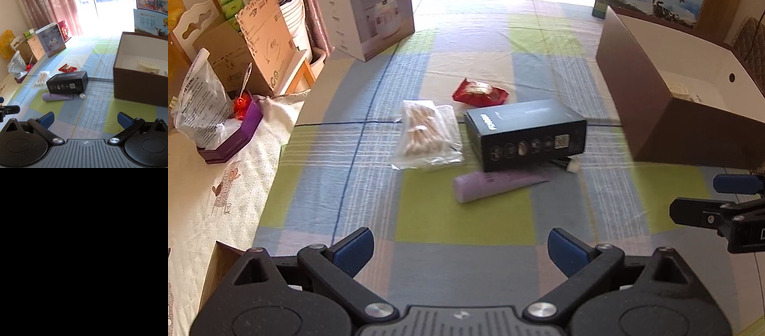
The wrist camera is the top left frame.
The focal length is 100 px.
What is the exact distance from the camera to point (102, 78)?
0.35 meters

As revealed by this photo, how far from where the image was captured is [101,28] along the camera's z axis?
1.54m

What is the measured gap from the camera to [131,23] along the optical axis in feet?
4.15

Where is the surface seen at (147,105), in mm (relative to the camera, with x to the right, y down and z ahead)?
(187, 60, 239)

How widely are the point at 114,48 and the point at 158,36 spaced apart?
246mm

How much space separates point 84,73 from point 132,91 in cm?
16.4

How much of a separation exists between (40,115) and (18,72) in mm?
1030

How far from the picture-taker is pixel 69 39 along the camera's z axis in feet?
2.33

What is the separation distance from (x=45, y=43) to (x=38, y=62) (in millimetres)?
143

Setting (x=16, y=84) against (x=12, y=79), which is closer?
(x=16, y=84)

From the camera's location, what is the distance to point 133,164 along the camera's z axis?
0.03 m

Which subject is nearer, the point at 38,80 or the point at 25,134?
the point at 25,134

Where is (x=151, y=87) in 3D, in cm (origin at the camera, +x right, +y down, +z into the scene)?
(15.8, 0.5, 18.6)

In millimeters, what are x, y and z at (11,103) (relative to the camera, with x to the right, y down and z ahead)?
(-382, 94, 394)

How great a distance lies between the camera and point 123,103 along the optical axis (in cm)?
26.7

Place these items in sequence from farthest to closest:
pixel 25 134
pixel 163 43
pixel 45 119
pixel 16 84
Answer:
pixel 16 84 → pixel 163 43 → pixel 45 119 → pixel 25 134

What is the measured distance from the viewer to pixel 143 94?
0.22 m

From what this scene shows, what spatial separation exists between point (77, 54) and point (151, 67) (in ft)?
1.23

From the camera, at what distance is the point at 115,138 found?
0.06 metres

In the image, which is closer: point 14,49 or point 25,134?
point 25,134

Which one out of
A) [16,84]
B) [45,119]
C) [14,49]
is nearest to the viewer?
[45,119]

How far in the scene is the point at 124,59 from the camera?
1.284 feet

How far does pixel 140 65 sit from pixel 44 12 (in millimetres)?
1800
